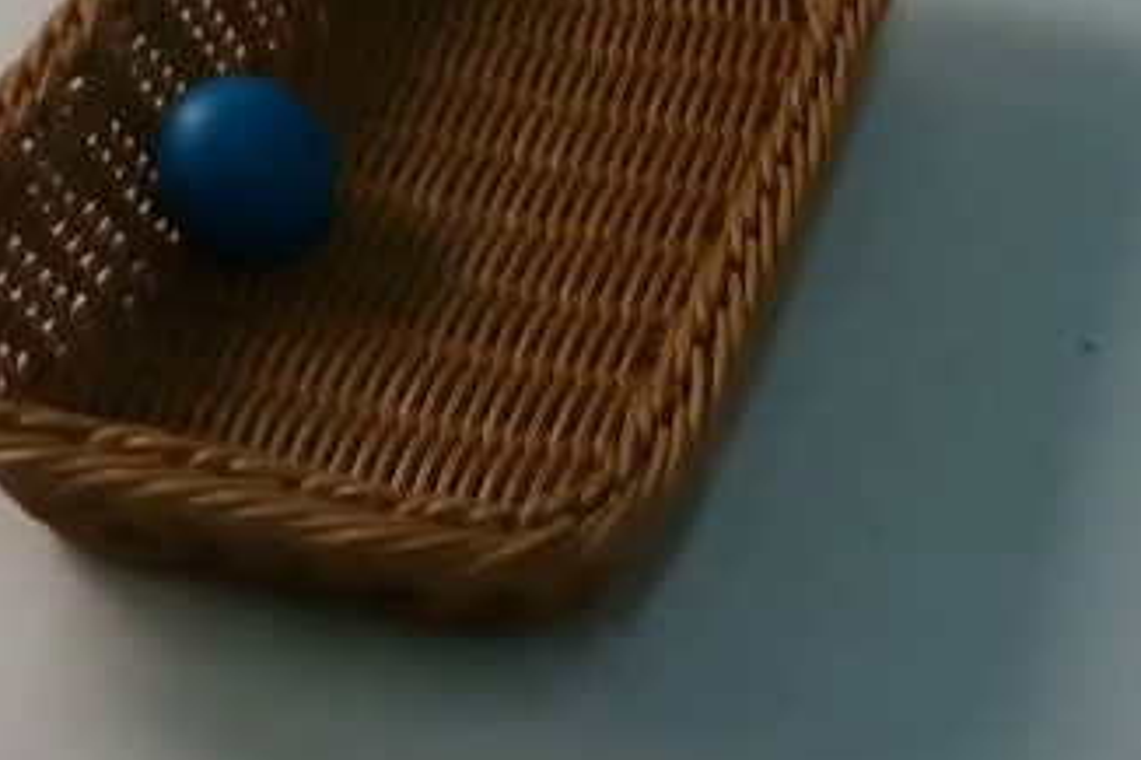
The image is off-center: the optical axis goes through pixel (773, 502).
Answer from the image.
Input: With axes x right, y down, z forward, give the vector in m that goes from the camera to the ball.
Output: (-0.124, -0.080, 0.508)
